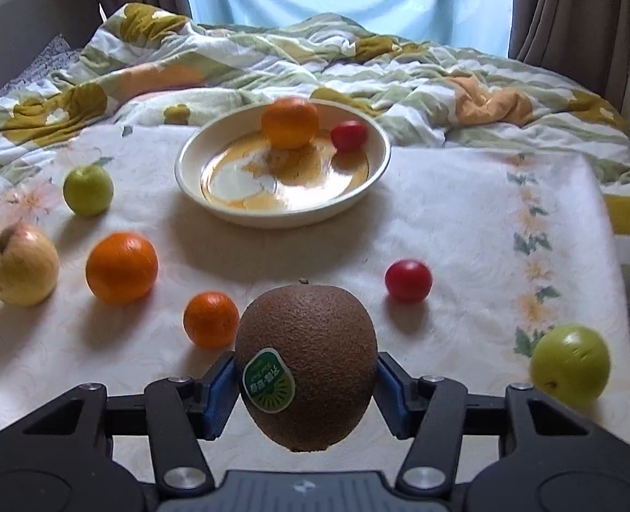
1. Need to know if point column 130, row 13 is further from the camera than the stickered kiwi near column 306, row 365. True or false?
true
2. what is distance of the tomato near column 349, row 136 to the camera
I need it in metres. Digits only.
0.389
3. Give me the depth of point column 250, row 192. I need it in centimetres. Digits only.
36.5
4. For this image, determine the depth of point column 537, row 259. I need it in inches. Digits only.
11.8
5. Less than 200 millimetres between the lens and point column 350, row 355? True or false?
true
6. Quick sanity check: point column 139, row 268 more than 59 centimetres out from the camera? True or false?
false
